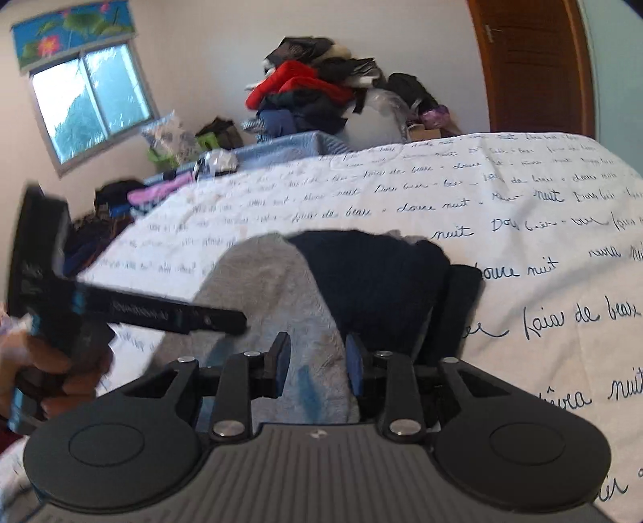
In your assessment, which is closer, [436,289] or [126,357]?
[436,289]

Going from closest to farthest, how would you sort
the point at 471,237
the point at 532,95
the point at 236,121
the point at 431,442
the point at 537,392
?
1. the point at 431,442
2. the point at 537,392
3. the point at 471,237
4. the point at 532,95
5. the point at 236,121

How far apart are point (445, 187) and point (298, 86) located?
156.4 cm

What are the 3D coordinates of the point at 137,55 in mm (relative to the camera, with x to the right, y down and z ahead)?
(-1664, -1960, 1853)

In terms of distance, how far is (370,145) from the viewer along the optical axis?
1757mm

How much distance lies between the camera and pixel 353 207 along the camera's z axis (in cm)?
41.2

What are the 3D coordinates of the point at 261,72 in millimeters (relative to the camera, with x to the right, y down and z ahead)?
(-492, -1688, 2154)

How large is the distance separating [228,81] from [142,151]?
39.34 inches

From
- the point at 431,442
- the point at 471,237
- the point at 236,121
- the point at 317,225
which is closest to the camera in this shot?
the point at 431,442

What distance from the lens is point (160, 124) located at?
2.030m

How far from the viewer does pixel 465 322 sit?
0.634 feet

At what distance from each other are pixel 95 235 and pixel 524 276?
88.6 centimetres

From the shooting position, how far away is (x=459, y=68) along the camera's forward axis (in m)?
1.658

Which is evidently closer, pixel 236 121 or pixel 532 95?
pixel 532 95

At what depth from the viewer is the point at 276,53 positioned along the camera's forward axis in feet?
5.472

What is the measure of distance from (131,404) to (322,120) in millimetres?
1875

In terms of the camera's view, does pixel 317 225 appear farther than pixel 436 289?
Yes

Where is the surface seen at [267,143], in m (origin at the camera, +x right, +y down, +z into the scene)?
(-0.190, -0.467, 1.045)

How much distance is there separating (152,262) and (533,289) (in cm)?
53.8

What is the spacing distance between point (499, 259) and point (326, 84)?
1.816m

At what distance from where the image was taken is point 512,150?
0.417 m

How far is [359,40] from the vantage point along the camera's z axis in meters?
1.772

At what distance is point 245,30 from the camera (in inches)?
75.87
